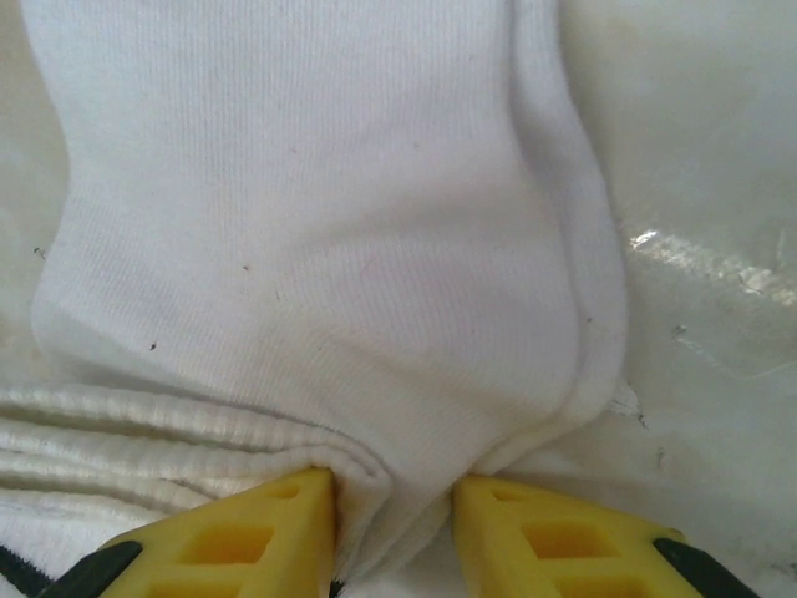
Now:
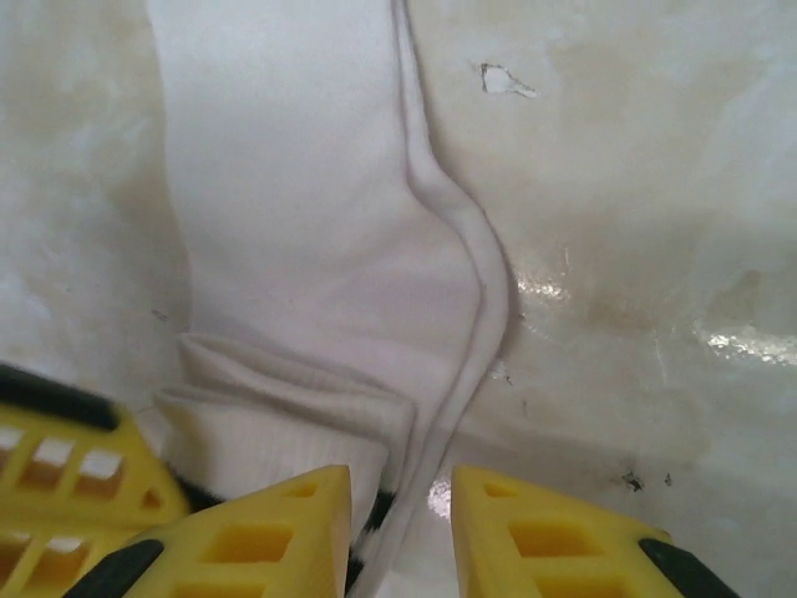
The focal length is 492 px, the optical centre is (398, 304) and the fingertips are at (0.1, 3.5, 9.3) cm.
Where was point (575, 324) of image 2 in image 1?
[770, 351]
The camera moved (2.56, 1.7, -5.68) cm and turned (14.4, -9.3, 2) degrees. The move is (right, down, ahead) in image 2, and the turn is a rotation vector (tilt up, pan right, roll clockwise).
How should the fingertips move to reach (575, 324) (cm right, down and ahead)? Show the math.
Match in image 1: (770, 351)
Lens distortion: small
With the camera's turn undone = (770, 351) rotated by (-14.4, 9.3, -2) degrees = (949, 483)
Parallax in x = 949 - 575 = 374 px
Pixels from centre = 949 - 398 = 551 px
Depth = (focal length × move right - pixels from centre × move ahead) / parallax = (492 × 2.56 - 551 × (-5.68)) / 374 = (1259.52 - (-3129.68)) / 374 = 4389.2 / 374 = 11.7 cm
Right of the camera = (x - centre x) × depth / focal length = (575 - 398) × 11.7 / 492 = 4.2 cm
Down from the camera = (y - centre y) × depth / focal length = (324 - 304) × 11.7 / 492 = 0.5 cm
Offset = (right, down, depth) - fingertips = (4.2, 0.5, 11.7) - (0.1, 3.5, 9.3) = (4.1, -3.0, 2.4) cm
If I closed now, would that point be between the fingertips? no
